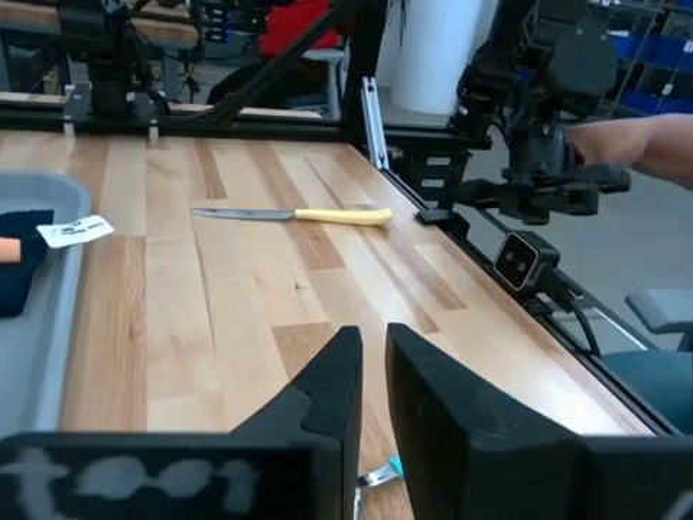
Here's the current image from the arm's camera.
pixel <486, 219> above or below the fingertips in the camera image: above
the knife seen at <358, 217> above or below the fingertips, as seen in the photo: above
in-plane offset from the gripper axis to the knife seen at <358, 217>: right by 1.5 cm, down by 7.3 cm
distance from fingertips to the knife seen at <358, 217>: 41.7 cm
